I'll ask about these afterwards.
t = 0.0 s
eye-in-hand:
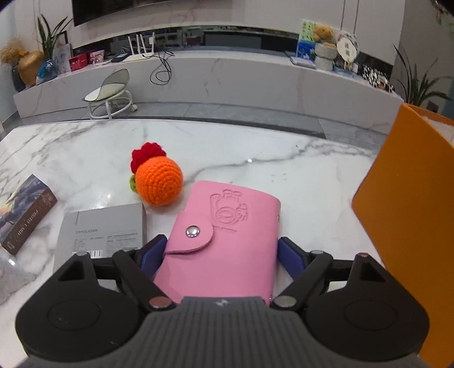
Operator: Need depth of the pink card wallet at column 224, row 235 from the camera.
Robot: 12.7 cm.
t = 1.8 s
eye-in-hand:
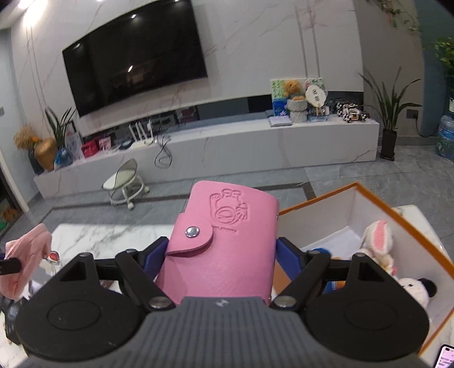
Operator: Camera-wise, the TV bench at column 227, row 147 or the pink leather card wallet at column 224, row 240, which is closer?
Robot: The pink leather card wallet.
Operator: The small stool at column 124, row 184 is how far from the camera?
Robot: 136.5 cm.
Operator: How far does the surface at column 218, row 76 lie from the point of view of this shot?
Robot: 140.1 cm.
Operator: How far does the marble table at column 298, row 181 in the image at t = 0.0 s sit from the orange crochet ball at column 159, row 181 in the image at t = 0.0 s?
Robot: 14.1 cm.
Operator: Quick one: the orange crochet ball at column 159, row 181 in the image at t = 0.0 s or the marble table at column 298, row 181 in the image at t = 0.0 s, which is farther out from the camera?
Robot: The marble table.
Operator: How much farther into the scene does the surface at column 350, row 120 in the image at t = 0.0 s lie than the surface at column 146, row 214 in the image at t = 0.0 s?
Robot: 99.5 cm.
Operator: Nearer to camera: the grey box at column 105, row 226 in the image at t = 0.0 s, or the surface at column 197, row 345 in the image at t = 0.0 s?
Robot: The surface at column 197, row 345 in the image at t = 0.0 s.
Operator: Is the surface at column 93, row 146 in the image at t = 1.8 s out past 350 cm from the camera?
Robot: No.
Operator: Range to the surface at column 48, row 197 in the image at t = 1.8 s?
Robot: 195.3 cm.
